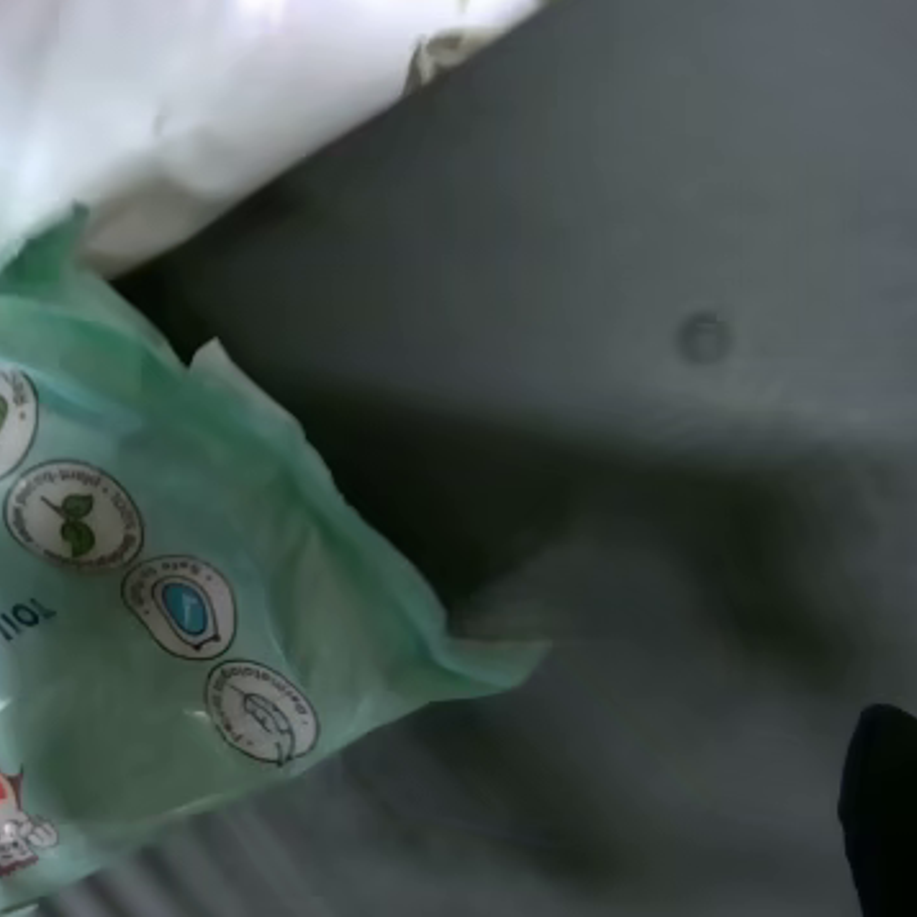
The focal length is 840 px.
Please state the horizontal and vertical adjustment that aligns the gripper's axis with the wipes pack. A rough figure will do. -> For a straight-on approach to the wipes pack, shift the end effector 4 centimeters to the left and 2 centimeters up.
